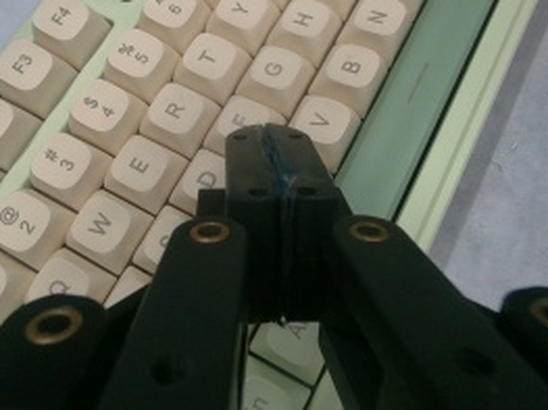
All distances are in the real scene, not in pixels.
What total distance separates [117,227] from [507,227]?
0.112 metres

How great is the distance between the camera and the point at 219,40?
13.0cm

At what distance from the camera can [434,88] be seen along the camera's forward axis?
12.4cm

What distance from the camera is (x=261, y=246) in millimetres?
85

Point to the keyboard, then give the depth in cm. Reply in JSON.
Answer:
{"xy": [111, 100], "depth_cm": 12.2}

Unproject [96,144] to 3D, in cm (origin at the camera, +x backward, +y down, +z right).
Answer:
(-12.2, -1.7, -4.9)

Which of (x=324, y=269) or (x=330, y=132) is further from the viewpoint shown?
(x=330, y=132)

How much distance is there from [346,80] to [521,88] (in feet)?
0.225

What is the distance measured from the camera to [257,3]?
0.440 ft

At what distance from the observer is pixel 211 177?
118 millimetres

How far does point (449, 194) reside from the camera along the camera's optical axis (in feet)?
0.408

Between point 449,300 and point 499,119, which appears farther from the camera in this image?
point 499,119

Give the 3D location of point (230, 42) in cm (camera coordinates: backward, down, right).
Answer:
(-13.0, -4.7, -1.3)

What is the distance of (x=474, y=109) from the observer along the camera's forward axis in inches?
5.16

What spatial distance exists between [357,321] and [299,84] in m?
0.077

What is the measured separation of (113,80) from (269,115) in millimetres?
47

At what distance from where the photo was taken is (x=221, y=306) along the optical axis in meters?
0.061

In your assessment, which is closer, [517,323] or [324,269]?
[517,323]
